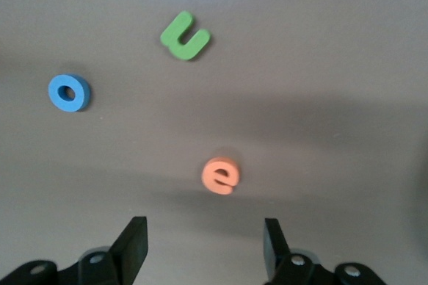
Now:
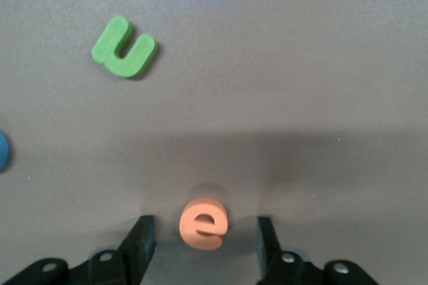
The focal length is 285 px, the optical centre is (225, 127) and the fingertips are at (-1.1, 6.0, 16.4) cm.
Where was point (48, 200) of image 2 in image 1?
[112, 137]
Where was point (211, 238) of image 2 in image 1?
[224, 186]
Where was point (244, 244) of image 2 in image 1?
[250, 196]
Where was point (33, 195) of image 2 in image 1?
[102, 131]
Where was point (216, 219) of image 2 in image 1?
[231, 174]
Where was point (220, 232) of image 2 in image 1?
[232, 184]
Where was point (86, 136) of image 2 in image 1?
[145, 97]
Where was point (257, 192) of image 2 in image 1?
[266, 155]
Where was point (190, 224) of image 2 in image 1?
[210, 174]
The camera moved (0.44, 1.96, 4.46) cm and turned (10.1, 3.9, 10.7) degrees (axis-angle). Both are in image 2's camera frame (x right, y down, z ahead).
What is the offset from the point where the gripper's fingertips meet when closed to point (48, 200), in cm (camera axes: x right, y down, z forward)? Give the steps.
Same point in image 1: (112, 137)
Lens distortion: small
Corrected for the turn = (112, 137) rotated by (-10.1, -3.9, -10.7) degrees = (94, 213)
Shift in x = 94 - 48 = 46 px
Pixels from centre = 94 - 225 = -131 px
Depth = (focal length · move right - pixels from centre · move ahead) / shift = (285 · 0.44 - (-131) · 4.46) / 46 = (125.4 - (-584.26)) / 46 = 709.66 / 46 = 15.4 cm
Right of the camera = (x - centre x) · depth / focal length = (48 - 225) · 15.4 / 285 = -9.6 cm
Down from the camera = (y - centre y) · depth / focal length = (200 - 127) · 15.4 / 285 = 3.9 cm
Offset = (right, down, depth) - fingertips = (-9.6, 3.9, 15.4) - (-1.1, 6.0, 16.4) = (-8.5, -2.1, -1.0) cm
Between the fingers? no
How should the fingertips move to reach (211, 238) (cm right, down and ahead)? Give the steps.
Same point in image 1: (224, 186)
Lens distortion: small
Corrected for the turn = (224, 186) rotated by (-10.1, -3.9, -10.7) degrees = (221, 242)
Shift in x = 221 - 211 = 10 px
Pixels from centre = 221 - 225 = -4 px
Depth = (focal length · move right - pixels from centre · move ahead) / shift = (285 · 0.44 - (-4) · 4.46) / 10 = (125.4 - (-17.84)) / 10 = 143.24 / 10 = 14.3 cm
Right of the camera = (x - centre x) · depth / focal length = (211 - 225) · 14.3 / 285 = -0.7 cm
Down from the camera = (y - centre y) · depth / focal length = (238 - 127) · 14.3 / 285 = 5.6 cm
Offset = (right, down, depth) - fingertips = (-0.7, 5.6, 14.3) - (-1.1, 6.0, 16.4) = (0.4, -0.4, -2.1) cm
Between the fingers? yes
